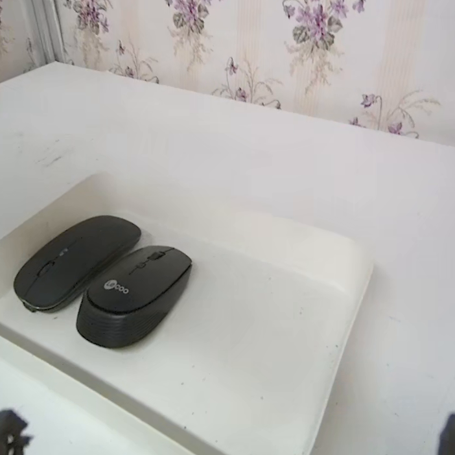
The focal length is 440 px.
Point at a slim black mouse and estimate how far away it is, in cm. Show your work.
Pixel: (134, 291)
Edge pixels: (92, 342), (172, 248)
Size in pixels = √((172 - 92)² + (342 - 248)²) = 123 px
Actual size ≈ 9.2 cm
Depth = focal length · actual size / size in pixels = 440 · 9.2 / 123 = 32.9 cm
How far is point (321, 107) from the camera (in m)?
0.66
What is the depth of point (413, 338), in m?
0.31
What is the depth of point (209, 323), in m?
0.33
